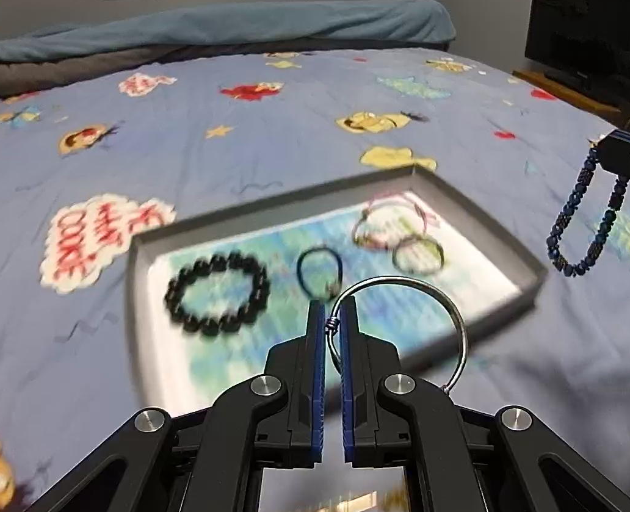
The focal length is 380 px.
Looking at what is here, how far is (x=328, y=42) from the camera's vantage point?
3.351 feet

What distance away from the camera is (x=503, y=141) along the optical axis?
51.5 centimetres

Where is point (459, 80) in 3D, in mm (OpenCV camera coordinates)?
(350, -423, 793)

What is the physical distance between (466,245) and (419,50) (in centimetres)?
100.6

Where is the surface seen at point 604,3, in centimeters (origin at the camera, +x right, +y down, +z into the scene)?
(113.6, -95.9, 88.3)

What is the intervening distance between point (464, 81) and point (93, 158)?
0.808 metres

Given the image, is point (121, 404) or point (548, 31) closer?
point (121, 404)

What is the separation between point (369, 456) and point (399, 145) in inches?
19.07

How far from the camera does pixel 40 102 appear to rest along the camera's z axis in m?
0.670

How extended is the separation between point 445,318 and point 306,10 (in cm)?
110.4

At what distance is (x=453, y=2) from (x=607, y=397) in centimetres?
247.6

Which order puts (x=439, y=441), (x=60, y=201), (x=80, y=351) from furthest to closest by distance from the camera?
(x=60, y=201)
(x=80, y=351)
(x=439, y=441)

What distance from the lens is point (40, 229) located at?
1.117 feet

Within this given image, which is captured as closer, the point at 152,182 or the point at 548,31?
the point at 152,182

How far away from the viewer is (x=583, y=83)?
3.772 feet

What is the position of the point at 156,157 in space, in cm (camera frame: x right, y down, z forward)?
(-22.2, -13.3, 47.7)

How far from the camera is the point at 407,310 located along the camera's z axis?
278mm

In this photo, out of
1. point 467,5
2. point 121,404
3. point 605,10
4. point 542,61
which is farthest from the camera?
point 467,5

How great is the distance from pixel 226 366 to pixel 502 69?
2.108 m

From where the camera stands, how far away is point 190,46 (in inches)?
36.28

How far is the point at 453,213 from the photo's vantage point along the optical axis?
1.130 ft

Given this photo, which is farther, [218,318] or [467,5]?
[467,5]

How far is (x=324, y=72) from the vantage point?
80.4 centimetres
